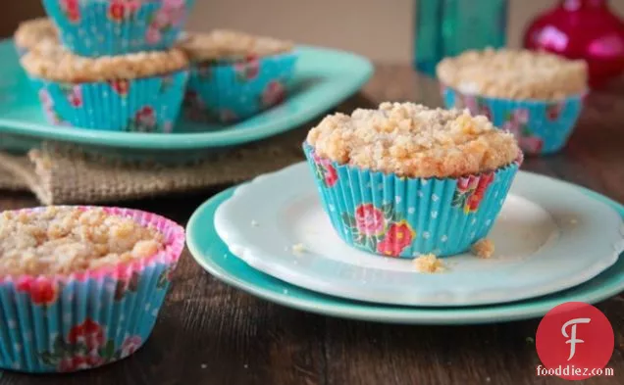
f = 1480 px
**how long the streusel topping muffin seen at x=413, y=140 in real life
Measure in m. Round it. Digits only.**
0.07

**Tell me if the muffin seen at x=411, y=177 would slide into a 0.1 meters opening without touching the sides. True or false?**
true

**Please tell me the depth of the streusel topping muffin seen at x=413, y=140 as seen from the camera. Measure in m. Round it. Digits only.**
0.49

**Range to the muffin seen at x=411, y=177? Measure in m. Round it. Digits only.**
0.48

